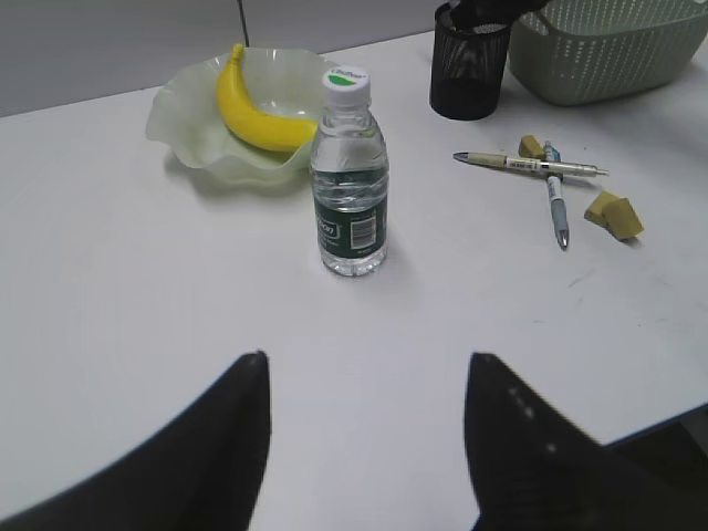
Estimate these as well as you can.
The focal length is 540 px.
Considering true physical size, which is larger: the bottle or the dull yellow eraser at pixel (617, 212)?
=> bottle
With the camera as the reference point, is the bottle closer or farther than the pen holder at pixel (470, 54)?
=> closer
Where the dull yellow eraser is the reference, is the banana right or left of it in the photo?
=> left
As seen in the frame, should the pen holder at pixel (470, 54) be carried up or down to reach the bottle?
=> down
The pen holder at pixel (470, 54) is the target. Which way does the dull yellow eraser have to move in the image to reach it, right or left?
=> left
